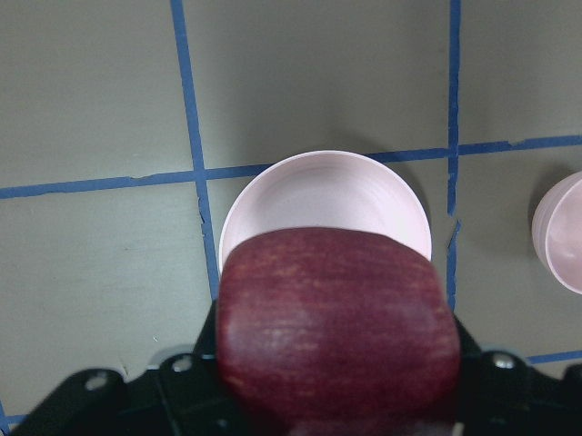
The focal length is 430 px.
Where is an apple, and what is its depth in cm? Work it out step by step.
Position in the image: (338, 338)
Opposite edges: (216, 331), (456, 331)
Apparent size = 456 - 216 = 240 px
Actual size: about 6.9 cm
Depth = focal length * actual size / apparent size = 430 * 6.9 / 240 = 12.4 cm
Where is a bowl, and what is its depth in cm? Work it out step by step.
Position in the image: (328, 188)
Opposite edges: (228, 213), (419, 202)
Apparent size = sqrt((419 - 228)^2 + (213 - 202)^2) = 191 px
Actual size: about 17.0 cm
Depth = focal length * actual size / apparent size = 430 * 17.0 / 191 = 38.3 cm
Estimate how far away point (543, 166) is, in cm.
41.3
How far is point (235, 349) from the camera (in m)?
0.120
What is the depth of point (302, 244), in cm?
13.7
